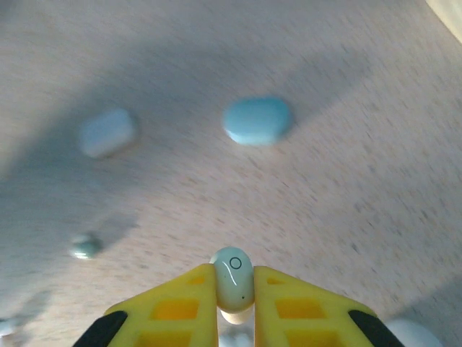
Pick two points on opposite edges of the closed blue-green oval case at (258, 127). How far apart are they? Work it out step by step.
Actual size ≈ 4.2 cm
Opposite edges: (258, 97), (258, 144)
Size in pixels = 144 - 97 = 47 px
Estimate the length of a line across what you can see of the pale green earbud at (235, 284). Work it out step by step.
Actual size ≈ 2.6 cm
Opposite edges: (228, 246), (242, 322)
Size in pixels = sqrt((242 - 228)^2 + (322 - 246)^2) = 77 px
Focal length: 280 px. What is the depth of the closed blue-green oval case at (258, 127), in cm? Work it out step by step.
Depth = focal length * actual size / size in pixels = 280 * 4.2 / 47 = 25.0 cm
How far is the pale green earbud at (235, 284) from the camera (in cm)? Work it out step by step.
Depth = focal length * actual size / size in pixels = 280 * 2.6 / 77 = 9.5 cm
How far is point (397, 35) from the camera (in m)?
0.28
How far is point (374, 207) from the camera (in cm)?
22.4
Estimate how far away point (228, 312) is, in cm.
8.9
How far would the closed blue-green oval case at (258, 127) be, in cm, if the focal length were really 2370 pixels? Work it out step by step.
Depth = focal length * actual size / size in pixels = 2370 * 4.2 / 47 = 211.8 cm
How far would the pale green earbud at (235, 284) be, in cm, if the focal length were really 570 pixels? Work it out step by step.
Depth = focal length * actual size / size in pixels = 570 * 2.6 / 77 = 19.2 cm
